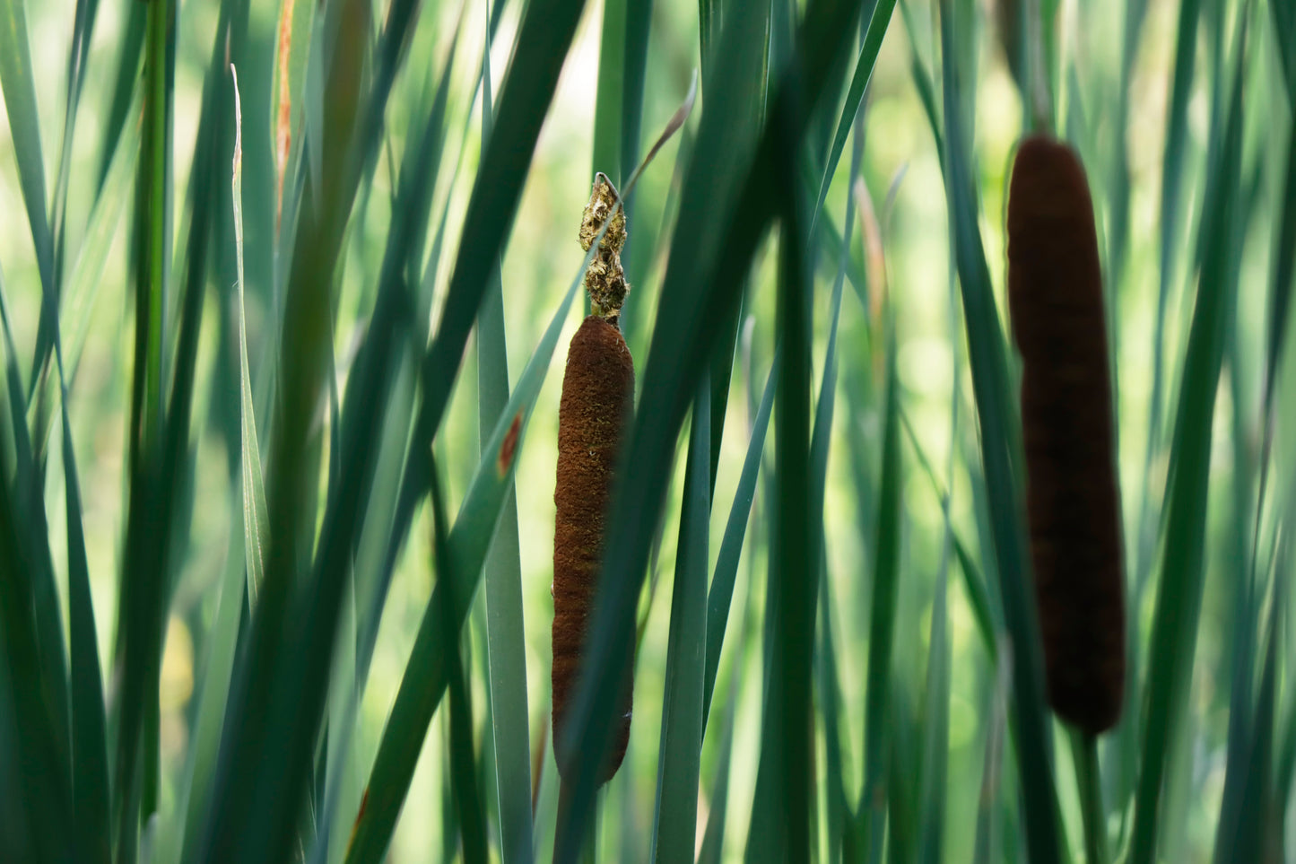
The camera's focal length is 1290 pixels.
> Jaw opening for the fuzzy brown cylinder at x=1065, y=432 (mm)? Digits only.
24
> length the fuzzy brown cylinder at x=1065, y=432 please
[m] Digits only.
0.160
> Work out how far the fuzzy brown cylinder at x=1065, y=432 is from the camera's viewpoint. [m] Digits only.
0.341
